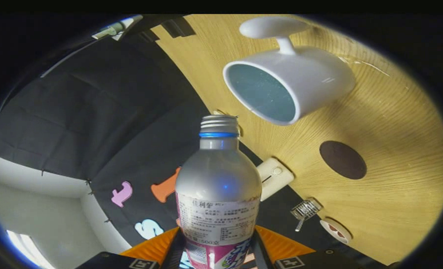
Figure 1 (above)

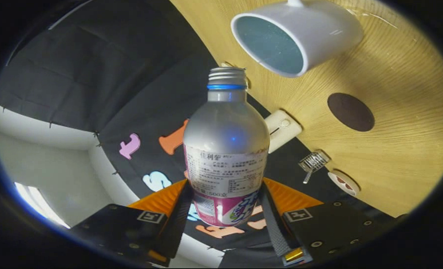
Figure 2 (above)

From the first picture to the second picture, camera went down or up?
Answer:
down
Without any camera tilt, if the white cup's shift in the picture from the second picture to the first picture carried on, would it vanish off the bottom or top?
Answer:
bottom
